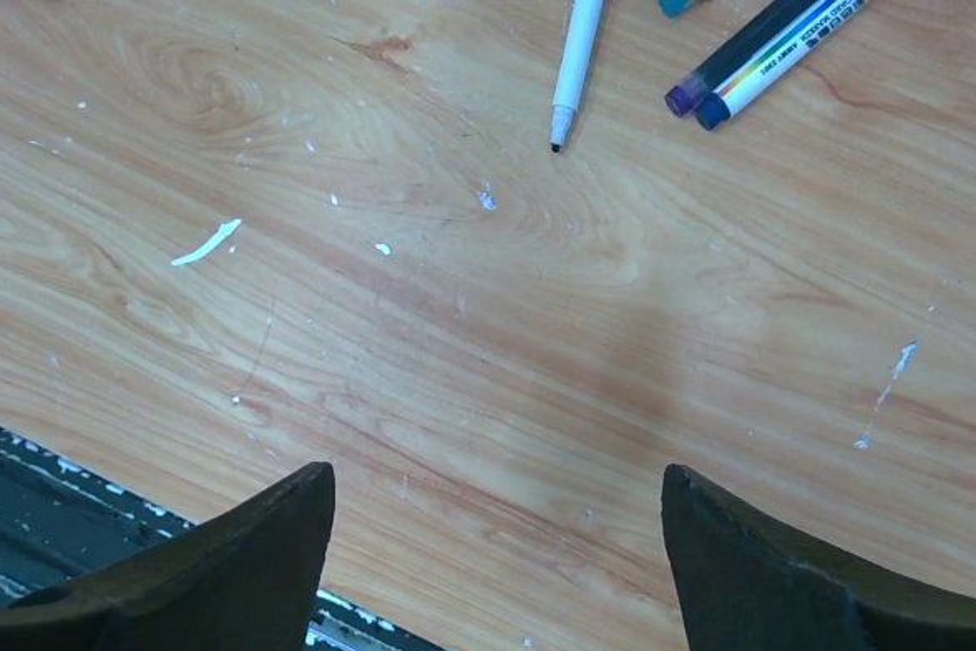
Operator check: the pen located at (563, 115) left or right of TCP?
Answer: right
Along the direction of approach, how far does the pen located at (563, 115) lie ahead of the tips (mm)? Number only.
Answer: 135
